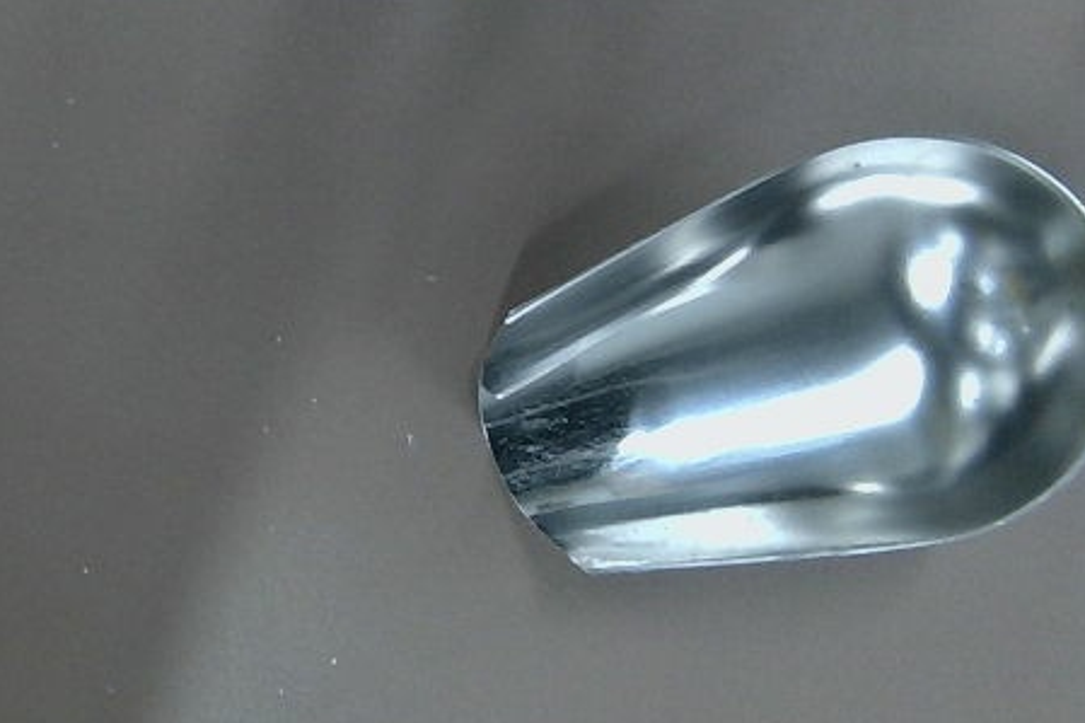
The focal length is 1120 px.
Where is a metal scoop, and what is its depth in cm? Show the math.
Position in the image: (866, 356)
Edges: (796, 169), (839, 553)
Span in the image = sqrt((839 - 796)**2 + (553 - 169)**2) = 386 px
Physical span ~ 9.8 cm
Distance = focal length * physical span / span in the image = 1120 * 9.8 / 386 = 28.4 cm
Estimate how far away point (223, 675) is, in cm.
29.6
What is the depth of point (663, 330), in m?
0.282
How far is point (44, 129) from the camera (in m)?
0.291
